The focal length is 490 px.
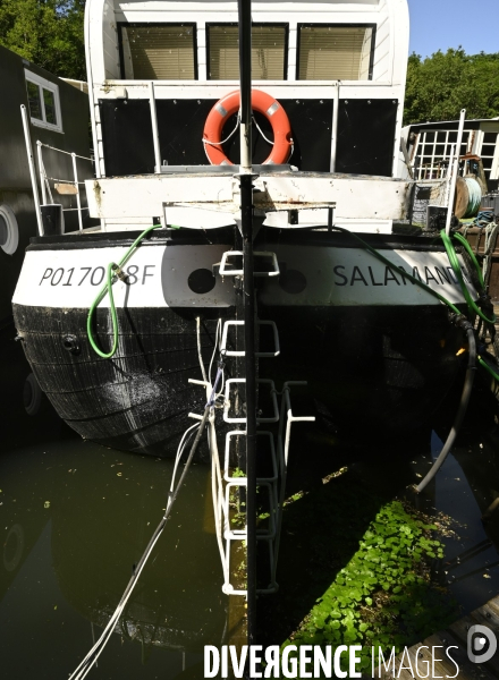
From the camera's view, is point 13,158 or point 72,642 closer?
point 72,642

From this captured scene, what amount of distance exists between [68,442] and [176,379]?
207cm

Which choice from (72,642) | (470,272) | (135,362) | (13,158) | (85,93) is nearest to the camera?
(72,642)

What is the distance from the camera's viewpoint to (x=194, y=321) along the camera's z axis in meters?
3.65

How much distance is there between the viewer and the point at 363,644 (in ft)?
9.70

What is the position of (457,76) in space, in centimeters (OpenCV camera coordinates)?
(1201, -1521, 2845)

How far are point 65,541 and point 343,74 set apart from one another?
5.29 m

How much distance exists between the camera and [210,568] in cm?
362

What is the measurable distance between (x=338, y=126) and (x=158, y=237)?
7.58 ft

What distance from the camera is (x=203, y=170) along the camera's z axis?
267cm

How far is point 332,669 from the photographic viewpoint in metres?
2.82

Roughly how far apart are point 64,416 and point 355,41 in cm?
483

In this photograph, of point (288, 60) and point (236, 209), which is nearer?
point (236, 209)

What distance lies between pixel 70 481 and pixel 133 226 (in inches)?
101

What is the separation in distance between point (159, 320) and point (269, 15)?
11.3 ft

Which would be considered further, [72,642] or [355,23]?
[355,23]

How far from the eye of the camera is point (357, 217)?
2803 mm

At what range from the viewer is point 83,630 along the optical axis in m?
3.24

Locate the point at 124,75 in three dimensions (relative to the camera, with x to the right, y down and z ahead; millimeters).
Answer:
(-1298, -2743, 5109)

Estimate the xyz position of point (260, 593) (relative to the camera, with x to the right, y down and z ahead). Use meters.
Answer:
(0.07, 1.58, 3.08)

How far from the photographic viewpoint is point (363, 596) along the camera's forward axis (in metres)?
3.26

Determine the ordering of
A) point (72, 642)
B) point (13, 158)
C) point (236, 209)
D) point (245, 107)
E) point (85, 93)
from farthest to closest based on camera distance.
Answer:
point (85, 93)
point (13, 158)
point (72, 642)
point (236, 209)
point (245, 107)

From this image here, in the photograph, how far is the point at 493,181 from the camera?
17266 mm
